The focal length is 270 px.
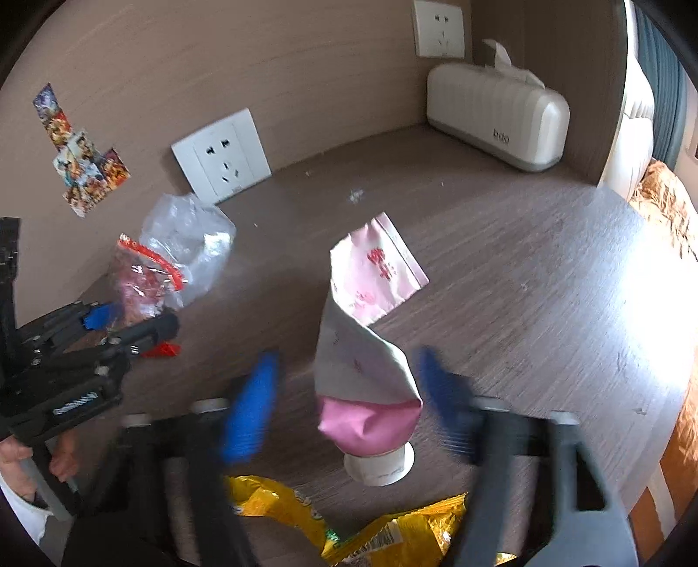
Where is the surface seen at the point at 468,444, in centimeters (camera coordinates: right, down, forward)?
(3.6, 4.7, 6.4)

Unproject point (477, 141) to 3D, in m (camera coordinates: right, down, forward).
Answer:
(0.148, -0.166, 0.247)

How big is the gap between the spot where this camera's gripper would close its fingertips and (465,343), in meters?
0.06

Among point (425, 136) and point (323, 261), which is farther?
point (425, 136)

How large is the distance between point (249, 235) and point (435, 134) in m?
0.25

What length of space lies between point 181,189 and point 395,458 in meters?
0.30

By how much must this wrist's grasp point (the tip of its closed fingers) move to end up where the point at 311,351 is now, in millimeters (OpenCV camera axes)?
(-22, 0, 16)

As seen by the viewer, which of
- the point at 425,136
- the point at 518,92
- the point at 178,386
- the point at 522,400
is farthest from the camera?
the point at 425,136

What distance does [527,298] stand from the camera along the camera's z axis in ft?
0.47

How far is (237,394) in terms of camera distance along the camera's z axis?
3.25 inches

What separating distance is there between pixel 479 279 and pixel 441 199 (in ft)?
0.28

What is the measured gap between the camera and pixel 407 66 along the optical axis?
24.0cm

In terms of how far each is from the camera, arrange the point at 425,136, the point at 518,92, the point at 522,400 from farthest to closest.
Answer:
the point at 425,136 > the point at 518,92 > the point at 522,400

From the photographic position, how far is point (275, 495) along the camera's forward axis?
0.09 metres

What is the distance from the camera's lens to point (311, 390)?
132 mm

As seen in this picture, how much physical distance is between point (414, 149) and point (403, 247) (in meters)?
0.18

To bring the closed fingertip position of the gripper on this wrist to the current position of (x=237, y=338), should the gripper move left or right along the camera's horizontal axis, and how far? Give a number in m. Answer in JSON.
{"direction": "left", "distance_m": 0.071}

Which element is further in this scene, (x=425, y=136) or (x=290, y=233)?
(x=425, y=136)

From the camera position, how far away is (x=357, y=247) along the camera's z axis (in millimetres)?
149

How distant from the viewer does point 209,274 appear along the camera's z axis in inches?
6.57

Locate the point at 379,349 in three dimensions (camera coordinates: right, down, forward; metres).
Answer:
(0.011, 0.022, 0.092)

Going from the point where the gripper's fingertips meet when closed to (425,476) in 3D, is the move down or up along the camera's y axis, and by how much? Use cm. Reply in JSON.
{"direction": "down", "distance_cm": 5.1}

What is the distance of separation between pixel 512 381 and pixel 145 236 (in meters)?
0.25

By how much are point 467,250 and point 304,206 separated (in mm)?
141

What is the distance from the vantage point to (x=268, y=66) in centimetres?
18.7

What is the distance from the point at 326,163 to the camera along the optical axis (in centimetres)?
27.0

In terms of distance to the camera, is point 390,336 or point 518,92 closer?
point 390,336
